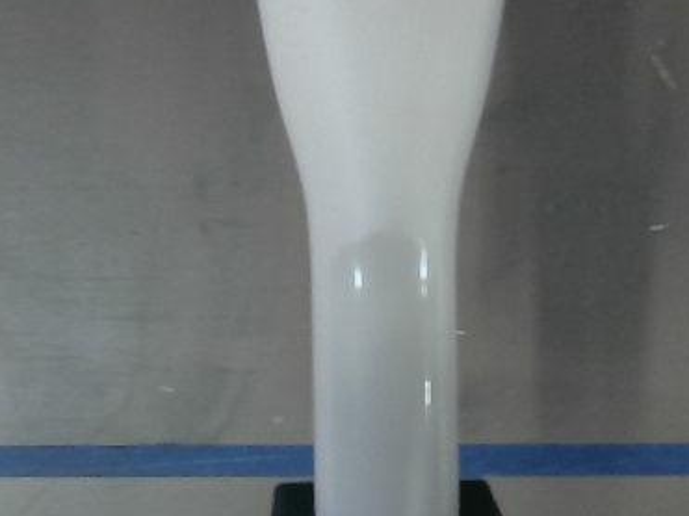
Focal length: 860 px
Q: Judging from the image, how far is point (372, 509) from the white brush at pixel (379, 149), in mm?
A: 54 mm
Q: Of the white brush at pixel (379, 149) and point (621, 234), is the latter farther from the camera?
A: yes
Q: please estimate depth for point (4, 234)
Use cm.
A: 23.0 cm
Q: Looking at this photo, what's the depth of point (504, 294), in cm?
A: 23.1 cm
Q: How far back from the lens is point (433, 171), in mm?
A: 126 mm
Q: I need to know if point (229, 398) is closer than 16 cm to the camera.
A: no
